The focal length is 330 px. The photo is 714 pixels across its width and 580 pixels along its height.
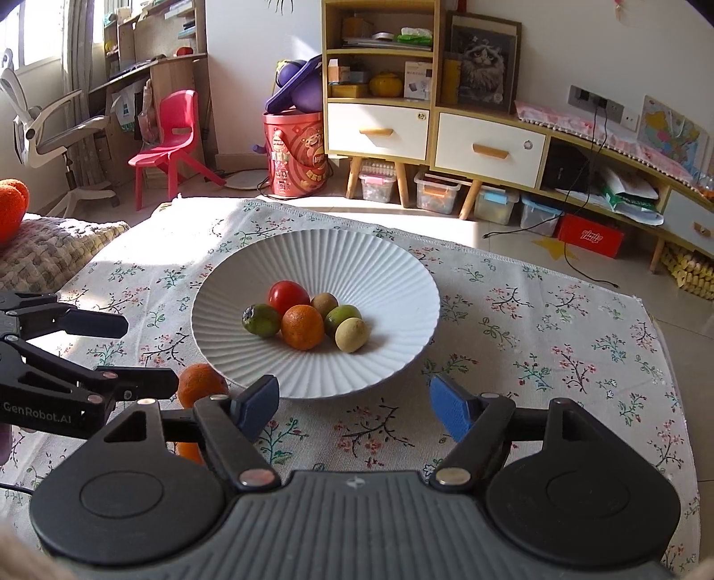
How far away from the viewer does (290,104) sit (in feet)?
3.728

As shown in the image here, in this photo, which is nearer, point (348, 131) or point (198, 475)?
point (198, 475)

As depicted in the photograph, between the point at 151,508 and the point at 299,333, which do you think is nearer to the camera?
the point at 151,508

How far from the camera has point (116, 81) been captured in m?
1.151

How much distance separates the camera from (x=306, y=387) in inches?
8.35

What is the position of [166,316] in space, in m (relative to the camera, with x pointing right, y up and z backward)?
(-0.195, -0.014, -0.305)

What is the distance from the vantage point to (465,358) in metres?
0.278

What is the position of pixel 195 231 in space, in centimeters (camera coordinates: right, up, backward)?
(-22.5, 10.2, -42.5)

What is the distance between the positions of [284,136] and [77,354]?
1.116m

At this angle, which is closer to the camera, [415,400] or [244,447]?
[244,447]

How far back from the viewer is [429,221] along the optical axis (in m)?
1.149

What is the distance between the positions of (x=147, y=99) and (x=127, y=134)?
50.8 centimetres

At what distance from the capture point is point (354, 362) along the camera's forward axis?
24.4 centimetres

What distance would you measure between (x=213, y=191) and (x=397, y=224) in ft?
2.888

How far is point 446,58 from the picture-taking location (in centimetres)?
90.8

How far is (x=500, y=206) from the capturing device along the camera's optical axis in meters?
1.103

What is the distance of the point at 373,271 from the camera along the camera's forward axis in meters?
0.324

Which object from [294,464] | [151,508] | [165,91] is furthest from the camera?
[165,91]

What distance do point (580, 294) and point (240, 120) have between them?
1.666 m

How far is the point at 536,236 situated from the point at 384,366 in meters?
1.140

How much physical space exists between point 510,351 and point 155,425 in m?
0.293

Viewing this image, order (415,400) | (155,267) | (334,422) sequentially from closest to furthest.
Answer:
(334,422), (415,400), (155,267)

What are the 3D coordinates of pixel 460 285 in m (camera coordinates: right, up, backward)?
(0.118, 0.020, -0.358)
